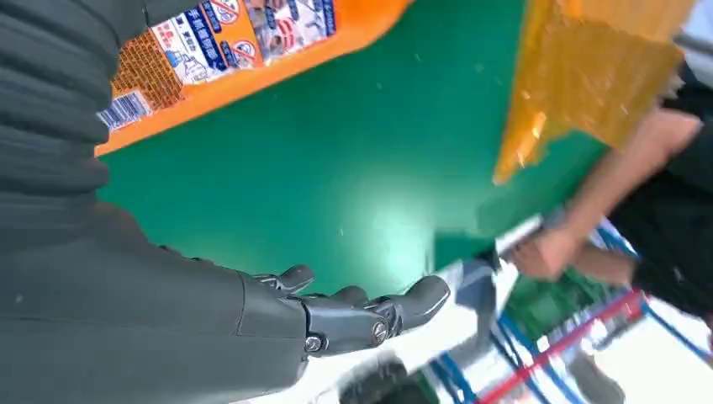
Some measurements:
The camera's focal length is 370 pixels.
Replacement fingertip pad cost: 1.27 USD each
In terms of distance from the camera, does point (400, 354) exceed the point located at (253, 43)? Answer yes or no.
Yes.
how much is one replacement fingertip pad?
One replacement fingertip pad costs 1.27 USD.
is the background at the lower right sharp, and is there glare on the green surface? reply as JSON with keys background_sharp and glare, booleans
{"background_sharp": false, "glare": true}
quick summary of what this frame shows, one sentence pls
A dark grey robot hand is over a shiny green surface with a printed orange package at the top left, while a person's arm and a see-through orange item are on the right.
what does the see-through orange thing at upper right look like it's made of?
thin plastic film
